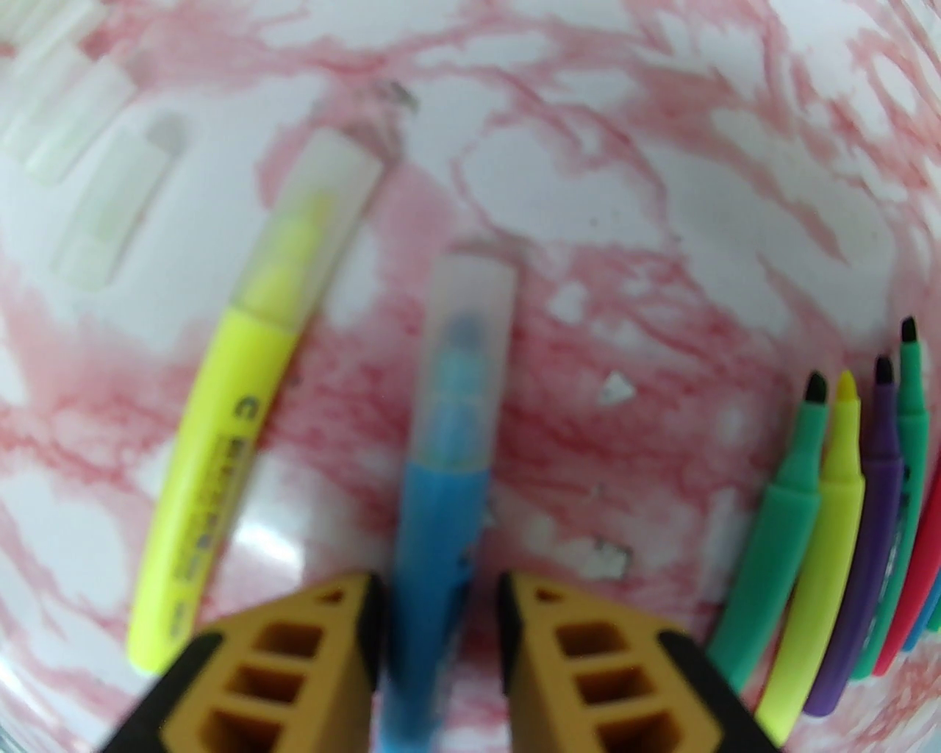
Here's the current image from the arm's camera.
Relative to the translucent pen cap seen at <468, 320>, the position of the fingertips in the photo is lower.
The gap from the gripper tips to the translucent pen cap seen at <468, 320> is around 2.2 inches.
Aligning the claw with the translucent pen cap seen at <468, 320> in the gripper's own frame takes 0.1 inches right and 2.0 inches up.
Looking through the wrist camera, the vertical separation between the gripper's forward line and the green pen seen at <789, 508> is 0.7 inches up.
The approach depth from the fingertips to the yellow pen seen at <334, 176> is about 1.4 inches.
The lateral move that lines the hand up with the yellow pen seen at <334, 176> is 0.9 inches left.
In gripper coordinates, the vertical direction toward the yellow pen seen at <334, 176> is up.
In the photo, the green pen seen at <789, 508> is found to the right of the gripper.
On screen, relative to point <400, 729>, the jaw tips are higher.
